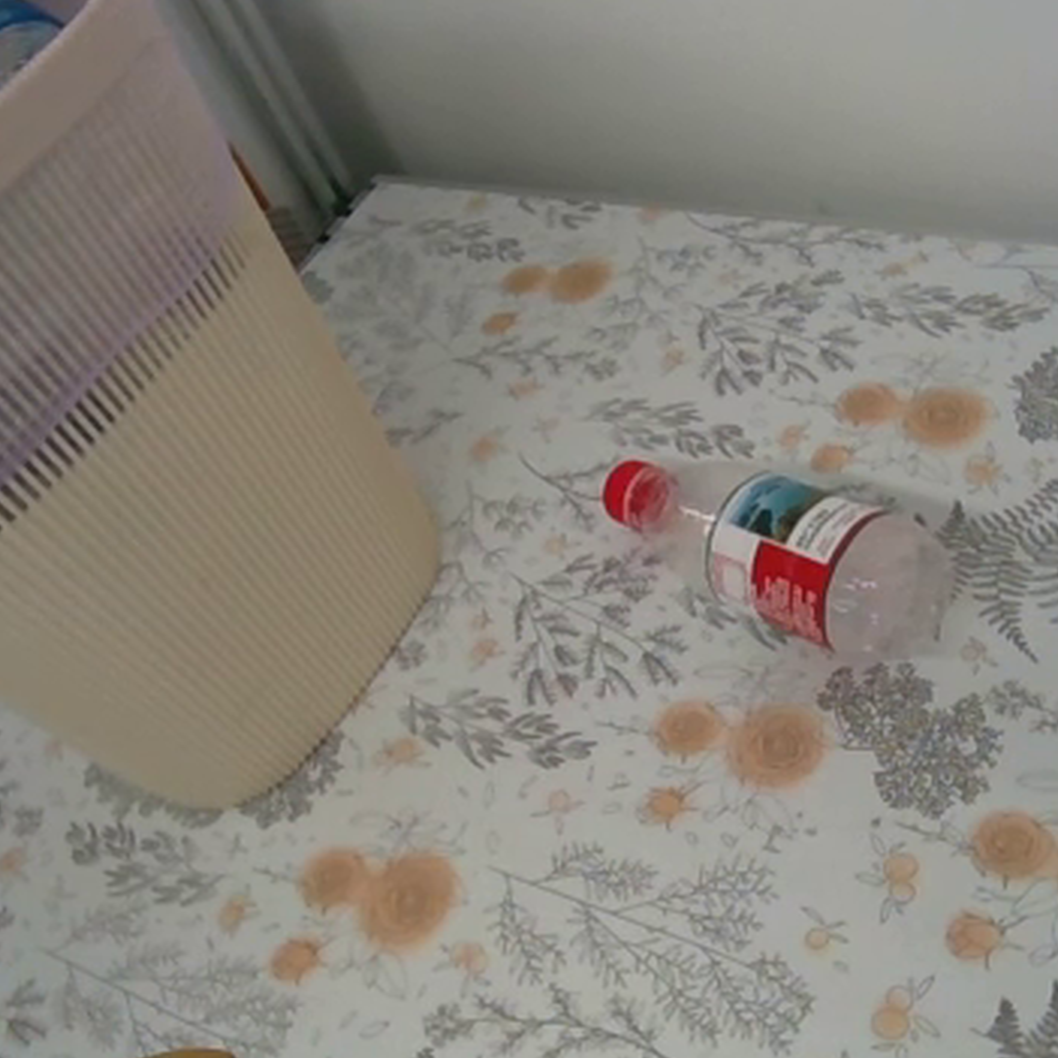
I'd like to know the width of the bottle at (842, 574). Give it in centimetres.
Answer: roughly 5.6 cm
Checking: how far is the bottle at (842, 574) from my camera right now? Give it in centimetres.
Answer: roughly 46.5 cm
